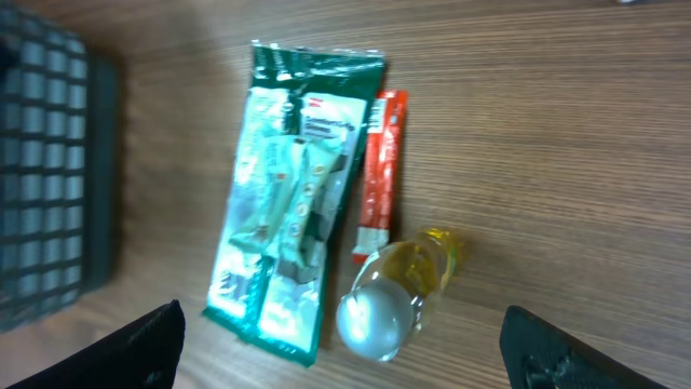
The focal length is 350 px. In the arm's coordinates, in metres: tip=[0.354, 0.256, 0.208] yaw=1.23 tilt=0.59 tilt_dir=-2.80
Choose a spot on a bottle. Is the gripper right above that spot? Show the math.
Bottle: pixel (387, 306)
Where the gripper would land: (411, 265)
Error right in the picture ≈ -0.004 m
Error up in the picture ≈ -0.013 m
Picture right, in the arm's axes = (cos(yaw), sin(yaw)) = (cos(1.23), sin(1.23)) = (0.334, 0.942)
Picture up, in the arm's axes = (-sin(yaw), cos(yaw)) = (-0.942, 0.334)
Move = error right · picture right + error up · picture up = -0.004 · (0.334, 0.942) + (-0.013) · (-0.942, 0.334) = (0.011, -0.008) m
Goal = tip + move = (0.354, 0.256) + (0.011, -0.008) = (0.365, 0.248) m
Length of the move = √(0.011² + (-0.008)²) = 0.014 m
Lined up (within 0.02 m)? 0.014 < 0.02, so yes
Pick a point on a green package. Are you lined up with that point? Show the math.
Green package: pixel (315, 86)
Where the gripper would land: (411, 265)
Error right in the picture ≈ -0.114 m
Error up in the picture ≈ 0.139 m
Picture right, in the arm's axes = (cos(yaw), sin(yaw)) = (cos(1.23), sin(1.23)) = (0.334, 0.942)
Picture up, in the arm's axes = (-sin(yaw), cos(yaw)) = (-0.942, 0.334)
Move = error right · picture right + error up · picture up = -0.114 · (0.334, 0.942) + 0.139 · (-0.942, 0.334) = (-0.169, -0.061) m
Goal = tip + move = (0.354, 0.256) + (-0.169, -0.061) = (0.185, 0.195) m
Length of the move = √((-0.169)² + (-0.061)²) = 0.180 m
Lined up (within 0.02 m)? 0.180 ≥ 0.02, so no
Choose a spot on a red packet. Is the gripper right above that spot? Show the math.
Red packet: pixel (387, 118)
Where the gripper would land: (411, 265)
Error right in the picture ≈ -0.046 m
Error up in the picture ≈ 0.103 m
Picture right, in the arm's axes = (cos(yaw), sin(yaw)) = (cos(1.23), sin(1.23)) = (0.334, 0.942)
Picture up, in the arm's axes = (-sin(yaw), cos(yaw)) = (-0.942, 0.334)
Move = error right · picture right + error up · picture up = -0.046 · (0.334, 0.942) + 0.103 · (-0.942, 0.334) = (-0.112, -0.009) m
Goal = tip + move = (0.354, 0.256) + (-0.112, -0.009) = (0.242, 0.247) m
Length of the move = √((-0.112)² + (-0.009)²) = 0.112 m
Lined up (within 0.02 m)? 0.112 ≥ 0.02, so no
